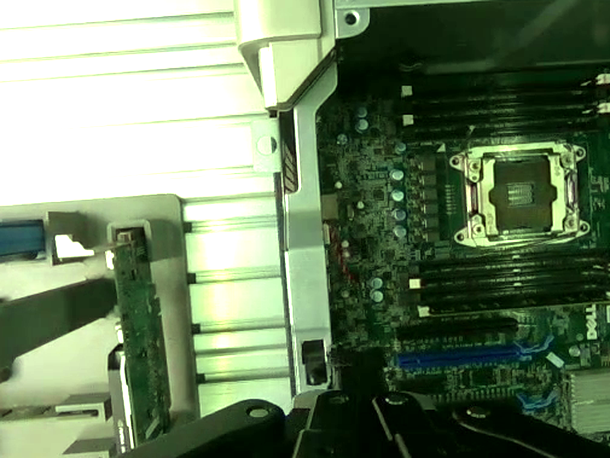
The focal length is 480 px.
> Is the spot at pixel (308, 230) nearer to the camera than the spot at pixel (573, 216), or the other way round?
The spot at pixel (308, 230), by the look of it.
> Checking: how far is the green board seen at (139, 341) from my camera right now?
The green board seen at (139, 341) sits about 31.3 cm away.
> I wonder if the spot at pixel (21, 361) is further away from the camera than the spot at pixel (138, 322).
Yes
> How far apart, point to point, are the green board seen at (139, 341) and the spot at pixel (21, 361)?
My estimate is 13.3 cm.
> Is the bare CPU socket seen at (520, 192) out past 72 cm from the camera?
No
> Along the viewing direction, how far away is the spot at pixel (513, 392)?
About 35.0 cm from the camera.
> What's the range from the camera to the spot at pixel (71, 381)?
Around 37.6 cm.
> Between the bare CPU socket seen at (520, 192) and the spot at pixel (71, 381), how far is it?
~37.0 cm
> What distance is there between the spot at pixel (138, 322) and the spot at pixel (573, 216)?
roughly 31.5 cm
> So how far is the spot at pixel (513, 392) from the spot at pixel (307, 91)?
Around 27.8 cm, point to point.
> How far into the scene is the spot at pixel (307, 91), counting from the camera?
The spot at pixel (307, 91) sits about 21.5 cm away.
